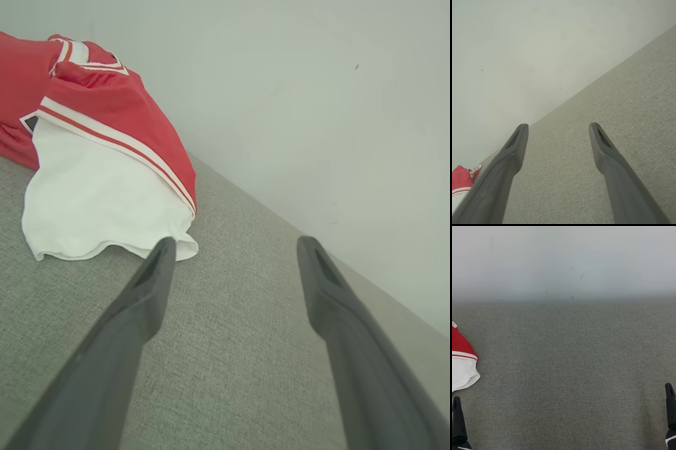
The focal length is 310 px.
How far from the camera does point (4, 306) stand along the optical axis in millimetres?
167

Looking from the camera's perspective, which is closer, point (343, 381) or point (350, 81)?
point (343, 381)

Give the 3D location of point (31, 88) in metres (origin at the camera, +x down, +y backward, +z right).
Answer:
(-0.105, -0.236, -0.148)

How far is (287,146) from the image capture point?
1.937 feet

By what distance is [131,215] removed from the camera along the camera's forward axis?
24.0cm

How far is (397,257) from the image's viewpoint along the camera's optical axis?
67.2cm

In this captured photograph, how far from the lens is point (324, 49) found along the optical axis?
512 mm

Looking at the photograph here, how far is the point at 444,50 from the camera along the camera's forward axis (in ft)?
1.606

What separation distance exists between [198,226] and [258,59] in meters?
0.372

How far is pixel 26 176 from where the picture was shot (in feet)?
0.777

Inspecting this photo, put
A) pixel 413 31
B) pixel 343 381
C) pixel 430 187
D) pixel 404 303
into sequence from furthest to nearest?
pixel 404 303
pixel 430 187
pixel 413 31
pixel 343 381

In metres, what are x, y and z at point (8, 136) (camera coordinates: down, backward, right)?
(-0.066, -0.229, -0.161)

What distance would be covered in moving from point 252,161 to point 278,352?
1.412 ft

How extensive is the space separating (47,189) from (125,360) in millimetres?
192

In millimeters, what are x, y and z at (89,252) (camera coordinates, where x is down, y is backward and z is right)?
(19, -212, -93)

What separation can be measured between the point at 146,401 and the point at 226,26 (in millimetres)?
556

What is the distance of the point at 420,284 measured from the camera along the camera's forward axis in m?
0.698

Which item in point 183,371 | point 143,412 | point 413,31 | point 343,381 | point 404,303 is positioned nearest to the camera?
point 343,381

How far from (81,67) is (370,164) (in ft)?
1.721

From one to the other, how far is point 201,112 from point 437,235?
1.848ft

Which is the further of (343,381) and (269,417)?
(269,417)

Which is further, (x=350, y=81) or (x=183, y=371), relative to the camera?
(x=350, y=81)

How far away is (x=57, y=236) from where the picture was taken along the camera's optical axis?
20.7cm
